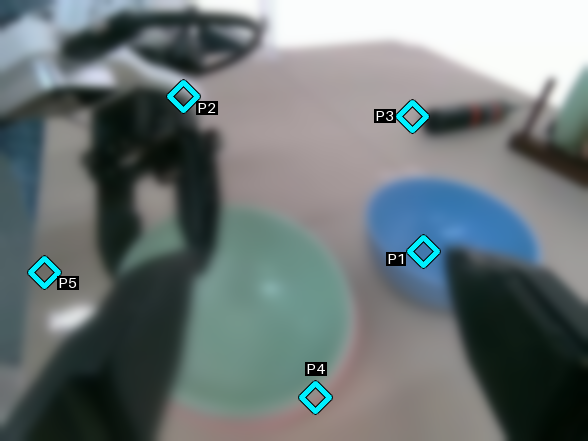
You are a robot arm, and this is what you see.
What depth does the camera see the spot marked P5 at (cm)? 29.8 cm
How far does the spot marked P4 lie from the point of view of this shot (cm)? 19.1 cm
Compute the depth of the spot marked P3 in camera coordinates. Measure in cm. 55.4 cm
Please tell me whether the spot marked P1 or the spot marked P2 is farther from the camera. The spot marked P1
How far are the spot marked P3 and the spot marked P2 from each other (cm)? 43.5 cm
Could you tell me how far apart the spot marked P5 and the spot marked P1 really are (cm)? 32.6 cm
